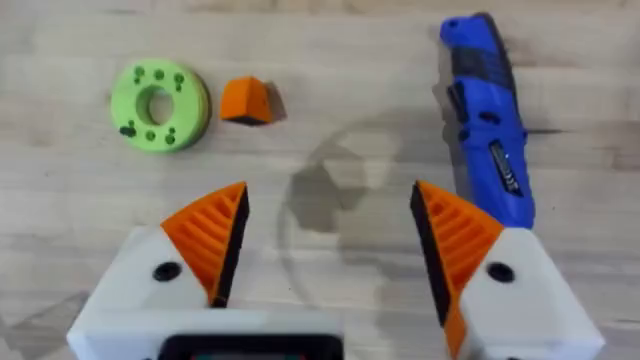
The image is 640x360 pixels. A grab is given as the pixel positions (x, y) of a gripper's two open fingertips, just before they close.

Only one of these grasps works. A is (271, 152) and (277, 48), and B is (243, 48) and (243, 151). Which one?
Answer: B

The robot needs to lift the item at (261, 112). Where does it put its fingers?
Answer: [[217, 104], [269, 96]]

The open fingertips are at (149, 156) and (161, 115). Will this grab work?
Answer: Yes

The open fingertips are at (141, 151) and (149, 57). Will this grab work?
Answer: Yes

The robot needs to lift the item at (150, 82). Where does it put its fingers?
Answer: [[165, 104], [175, 52]]

